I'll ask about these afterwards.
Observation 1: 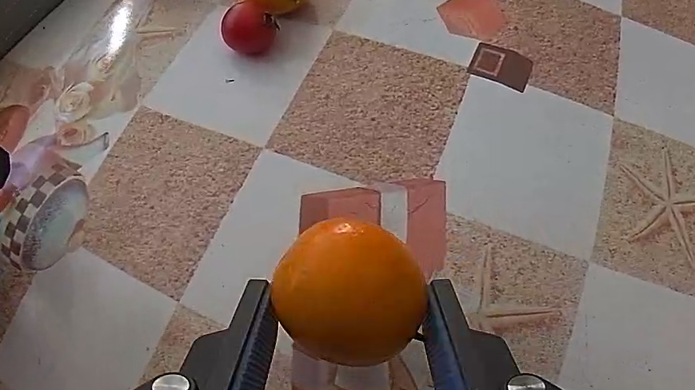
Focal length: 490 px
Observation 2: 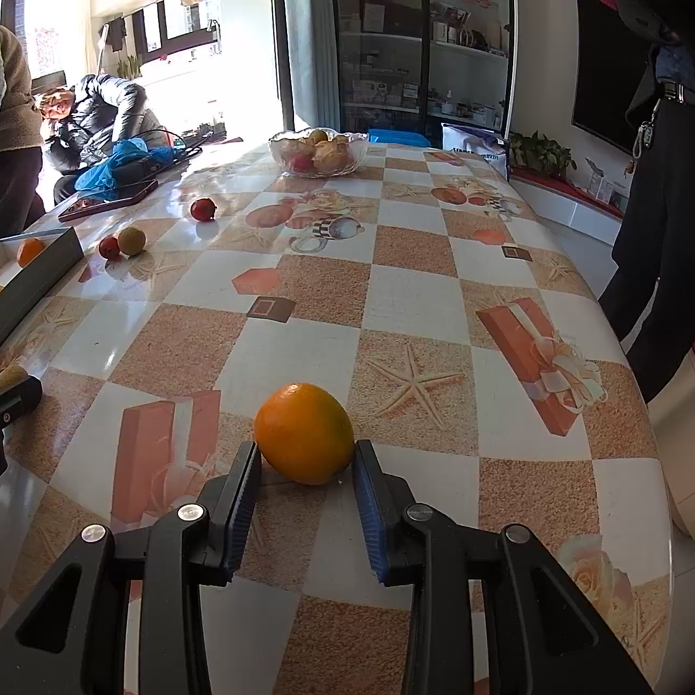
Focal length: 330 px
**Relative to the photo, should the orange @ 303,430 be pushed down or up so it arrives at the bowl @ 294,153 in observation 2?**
up

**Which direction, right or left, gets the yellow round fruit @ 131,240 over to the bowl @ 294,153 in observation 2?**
right

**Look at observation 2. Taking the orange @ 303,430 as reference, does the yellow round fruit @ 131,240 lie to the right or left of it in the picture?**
left

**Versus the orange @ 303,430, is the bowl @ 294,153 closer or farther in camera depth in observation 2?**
farther

